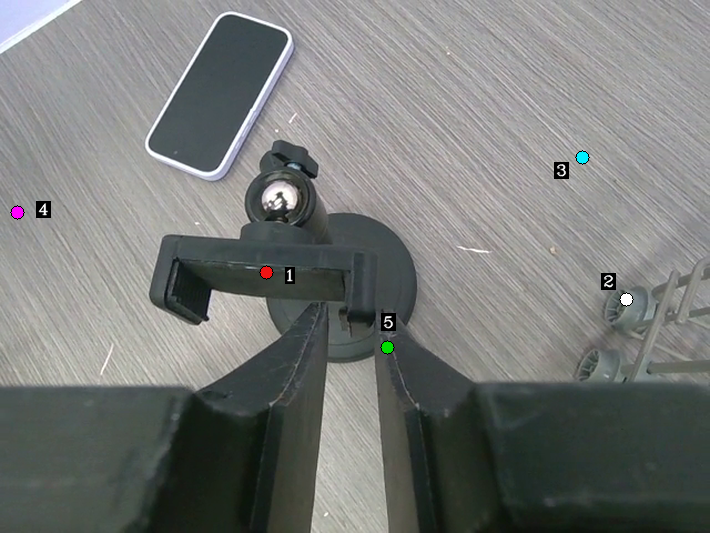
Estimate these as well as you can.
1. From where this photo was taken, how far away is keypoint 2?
about 0.282 metres
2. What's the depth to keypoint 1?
about 0.140 metres
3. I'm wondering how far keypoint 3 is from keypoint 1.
about 0.298 metres
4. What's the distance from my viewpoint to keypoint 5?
about 0.104 metres
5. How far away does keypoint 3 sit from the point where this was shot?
about 0.337 metres
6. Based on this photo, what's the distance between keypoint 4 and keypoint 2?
about 0.480 metres
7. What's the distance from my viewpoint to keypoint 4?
about 0.368 metres
